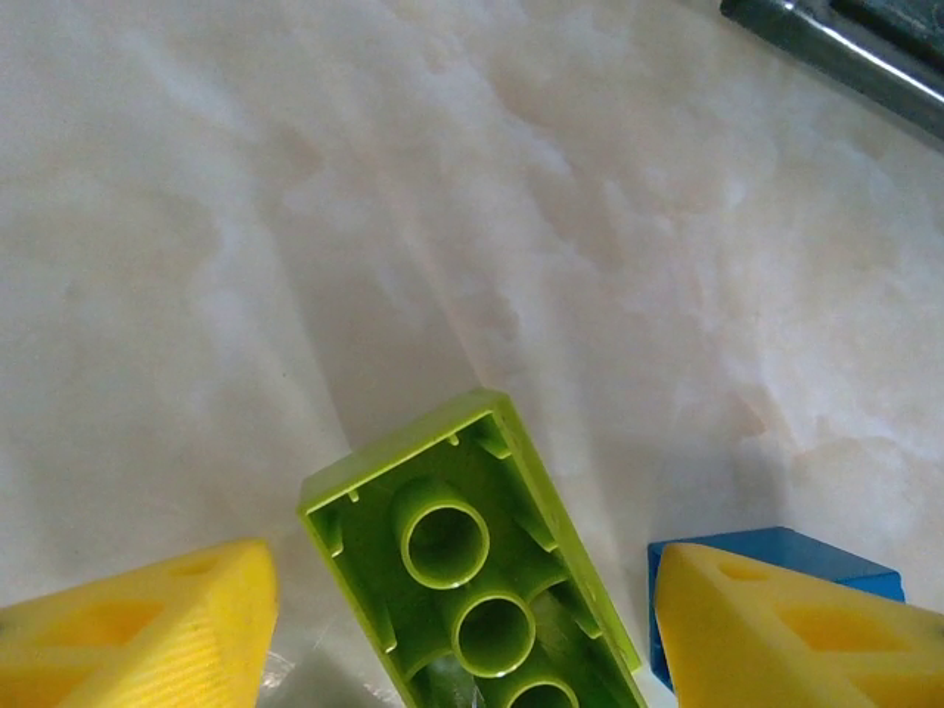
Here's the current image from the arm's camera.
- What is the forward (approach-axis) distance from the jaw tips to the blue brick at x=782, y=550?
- 0.031 m
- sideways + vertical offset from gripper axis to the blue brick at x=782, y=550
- 0.072 m right / 0.026 m down
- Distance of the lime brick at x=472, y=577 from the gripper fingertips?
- 0.006 m
